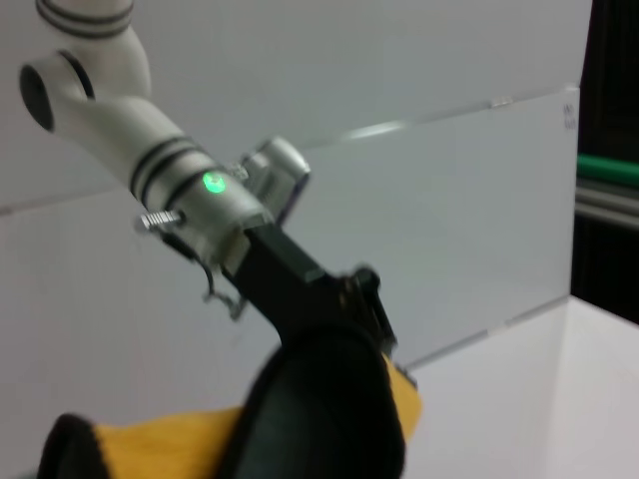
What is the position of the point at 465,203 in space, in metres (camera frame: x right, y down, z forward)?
(0.214, -0.059, 0.927)

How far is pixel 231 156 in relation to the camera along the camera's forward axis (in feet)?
2.349

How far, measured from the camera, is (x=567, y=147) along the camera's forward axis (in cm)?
101.1

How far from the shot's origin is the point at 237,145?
2.349ft

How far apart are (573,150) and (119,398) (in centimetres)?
80.0

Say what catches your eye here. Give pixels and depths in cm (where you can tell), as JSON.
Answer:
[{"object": "green bar", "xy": [608, 169], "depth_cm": 166.2}, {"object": "towel", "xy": [180, 439]}]

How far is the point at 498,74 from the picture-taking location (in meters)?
0.890

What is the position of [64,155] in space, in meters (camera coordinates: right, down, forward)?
(-0.267, -0.088, 0.623)

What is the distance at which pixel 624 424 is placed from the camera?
80.8 centimetres

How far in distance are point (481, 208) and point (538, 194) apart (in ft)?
0.413

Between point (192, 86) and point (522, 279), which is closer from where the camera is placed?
point (192, 86)

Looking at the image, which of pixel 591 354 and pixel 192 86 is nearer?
pixel 192 86

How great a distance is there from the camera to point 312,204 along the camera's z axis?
79.0cm

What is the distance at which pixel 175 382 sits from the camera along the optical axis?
761mm

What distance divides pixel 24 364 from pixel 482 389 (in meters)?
0.600

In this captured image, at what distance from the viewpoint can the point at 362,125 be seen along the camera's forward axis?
31.35 inches

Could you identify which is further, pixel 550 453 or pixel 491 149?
pixel 491 149

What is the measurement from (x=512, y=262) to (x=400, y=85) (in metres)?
0.385
